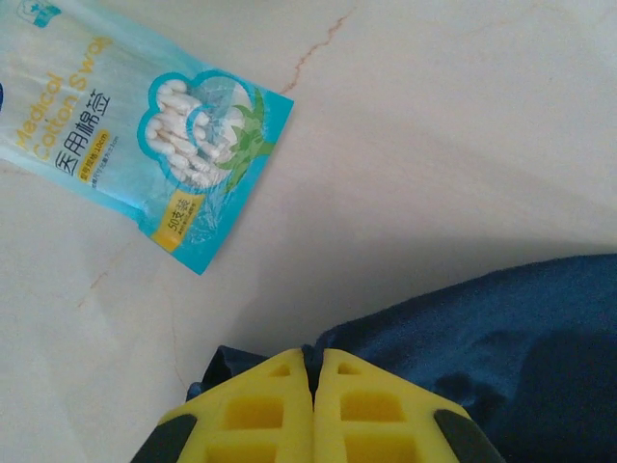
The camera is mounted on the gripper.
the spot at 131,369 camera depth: 200 mm
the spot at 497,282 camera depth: 171 mm
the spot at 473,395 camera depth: 182 mm
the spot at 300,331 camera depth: 198 mm
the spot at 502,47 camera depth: 189 mm
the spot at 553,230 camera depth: 195 mm
